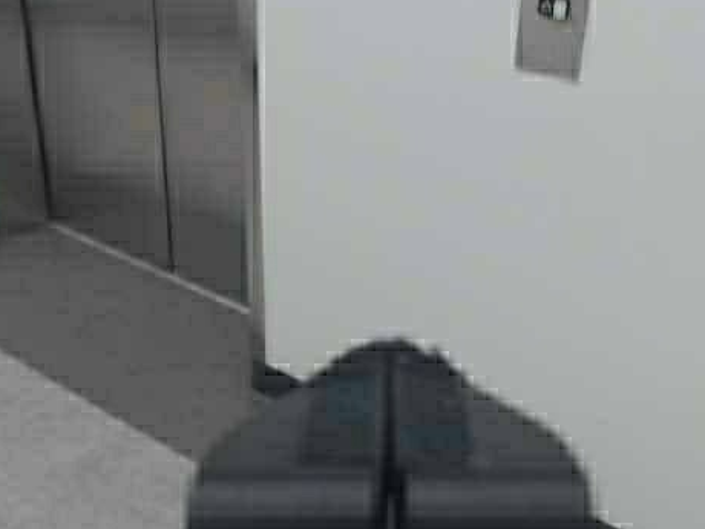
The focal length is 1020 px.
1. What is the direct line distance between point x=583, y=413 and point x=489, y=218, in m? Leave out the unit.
0.38
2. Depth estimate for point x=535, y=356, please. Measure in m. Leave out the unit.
1.80
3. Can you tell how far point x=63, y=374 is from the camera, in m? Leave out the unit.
2.41
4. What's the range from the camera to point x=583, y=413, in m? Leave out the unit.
1.77
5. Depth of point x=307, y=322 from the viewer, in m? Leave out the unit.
2.18
